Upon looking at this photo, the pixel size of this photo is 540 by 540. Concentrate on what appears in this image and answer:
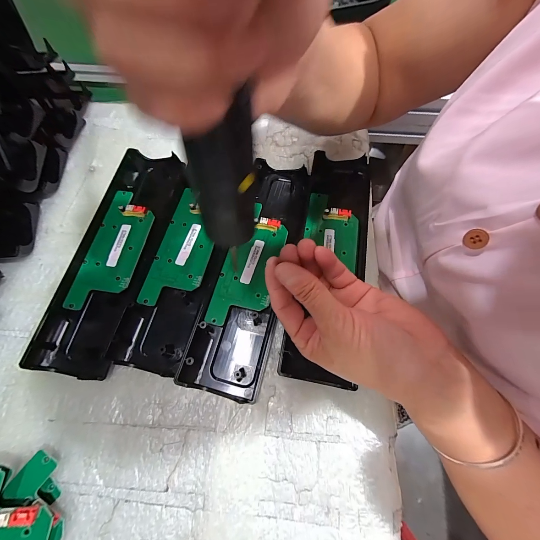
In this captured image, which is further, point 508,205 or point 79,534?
point 79,534

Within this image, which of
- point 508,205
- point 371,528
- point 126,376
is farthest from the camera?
point 126,376

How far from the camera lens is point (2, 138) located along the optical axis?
0.26 metres

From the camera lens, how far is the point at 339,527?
0.19m

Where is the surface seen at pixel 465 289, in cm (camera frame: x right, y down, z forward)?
(12.1, 1.2, 15.8)

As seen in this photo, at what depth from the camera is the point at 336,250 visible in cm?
26.0

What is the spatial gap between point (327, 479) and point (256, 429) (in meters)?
0.06

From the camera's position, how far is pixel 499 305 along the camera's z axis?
0.14m

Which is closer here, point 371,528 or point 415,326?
point 415,326

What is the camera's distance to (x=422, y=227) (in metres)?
0.18

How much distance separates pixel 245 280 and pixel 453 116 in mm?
196

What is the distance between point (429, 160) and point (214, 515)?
11.61 inches

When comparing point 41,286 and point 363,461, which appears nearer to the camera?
point 363,461

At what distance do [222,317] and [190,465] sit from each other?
0.387 feet

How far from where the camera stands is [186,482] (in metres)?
0.20

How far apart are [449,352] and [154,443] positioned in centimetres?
22.7

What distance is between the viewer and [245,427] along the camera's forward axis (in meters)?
0.21

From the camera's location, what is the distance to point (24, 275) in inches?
10.48

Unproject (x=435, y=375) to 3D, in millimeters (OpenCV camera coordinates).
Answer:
(93, 59, 144)

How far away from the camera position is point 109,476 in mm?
201

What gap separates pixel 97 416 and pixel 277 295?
189 mm

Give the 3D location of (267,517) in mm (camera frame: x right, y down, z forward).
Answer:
(-2, 185, 191)

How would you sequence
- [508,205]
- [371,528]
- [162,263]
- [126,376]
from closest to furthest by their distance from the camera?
[508,205] → [371,528] → [126,376] → [162,263]
